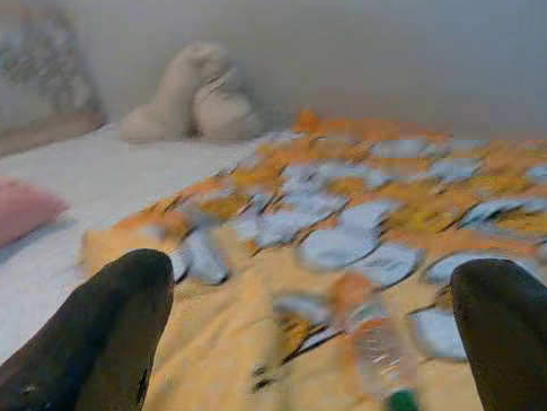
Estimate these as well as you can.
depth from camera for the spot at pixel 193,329 Roughly 448 millimeters.
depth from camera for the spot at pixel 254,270 Roughly 546 millimeters.
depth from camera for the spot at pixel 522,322 Roughly 72 millimeters.
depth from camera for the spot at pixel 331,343 Roughly 469 millimeters.
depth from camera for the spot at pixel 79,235 Roughly 806 millimeters.
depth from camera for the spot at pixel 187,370 Roughly 404 millimeters.
